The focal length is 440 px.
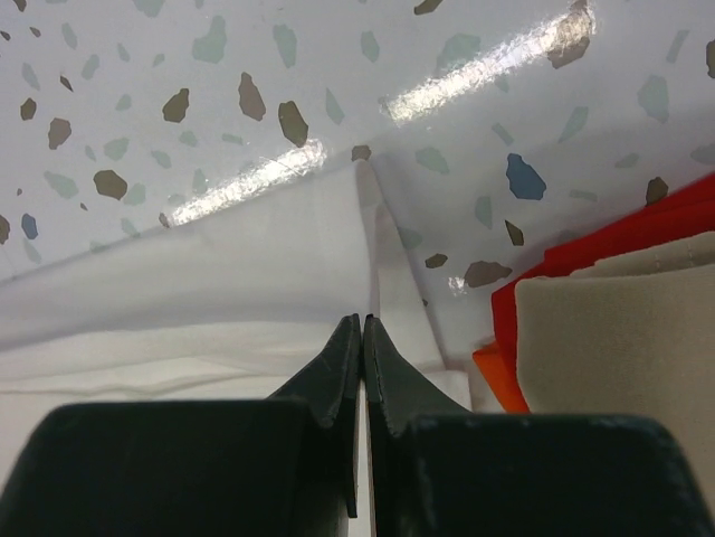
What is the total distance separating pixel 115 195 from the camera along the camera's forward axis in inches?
9.24

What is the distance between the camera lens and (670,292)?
98mm

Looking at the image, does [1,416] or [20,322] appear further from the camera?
[1,416]

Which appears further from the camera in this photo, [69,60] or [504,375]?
[69,60]

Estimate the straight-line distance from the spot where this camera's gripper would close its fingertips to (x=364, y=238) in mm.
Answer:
65

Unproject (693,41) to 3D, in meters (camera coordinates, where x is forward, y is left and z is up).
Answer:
(0.151, -0.113, 0.081)

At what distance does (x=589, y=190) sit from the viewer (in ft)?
0.572

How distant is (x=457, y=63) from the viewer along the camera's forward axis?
17.2cm

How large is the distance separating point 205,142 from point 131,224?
68 mm

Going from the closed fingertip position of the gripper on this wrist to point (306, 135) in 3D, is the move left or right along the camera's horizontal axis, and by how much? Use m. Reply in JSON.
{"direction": "left", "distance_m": 0.025}

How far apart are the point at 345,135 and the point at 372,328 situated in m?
0.099

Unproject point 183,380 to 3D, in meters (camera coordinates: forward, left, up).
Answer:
(0.255, 0.106, -0.061)

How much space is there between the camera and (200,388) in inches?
10.00

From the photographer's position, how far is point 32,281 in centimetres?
27.1

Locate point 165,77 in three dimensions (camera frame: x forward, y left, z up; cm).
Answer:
(20.5, 9.5, 9.3)

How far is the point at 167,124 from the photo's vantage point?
0.213m

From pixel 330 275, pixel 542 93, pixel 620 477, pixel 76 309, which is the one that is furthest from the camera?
pixel 76 309

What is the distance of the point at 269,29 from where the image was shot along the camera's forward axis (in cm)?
18.6

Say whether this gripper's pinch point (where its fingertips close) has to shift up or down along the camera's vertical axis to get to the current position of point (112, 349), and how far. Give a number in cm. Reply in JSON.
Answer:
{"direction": "down", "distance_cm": 2.7}

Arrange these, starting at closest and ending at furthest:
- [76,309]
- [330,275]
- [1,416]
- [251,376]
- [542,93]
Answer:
[542,93] < [330,275] < [251,376] < [76,309] < [1,416]

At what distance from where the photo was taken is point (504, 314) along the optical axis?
0.172 m

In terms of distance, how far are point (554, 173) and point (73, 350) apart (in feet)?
0.944

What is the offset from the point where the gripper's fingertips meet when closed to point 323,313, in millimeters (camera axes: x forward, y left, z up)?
(73, 20, -1)

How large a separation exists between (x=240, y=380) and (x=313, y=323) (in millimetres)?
59

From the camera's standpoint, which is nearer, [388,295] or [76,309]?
[388,295]

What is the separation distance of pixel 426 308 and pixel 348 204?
61 millimetres

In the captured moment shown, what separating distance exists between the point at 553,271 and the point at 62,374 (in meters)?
0.296
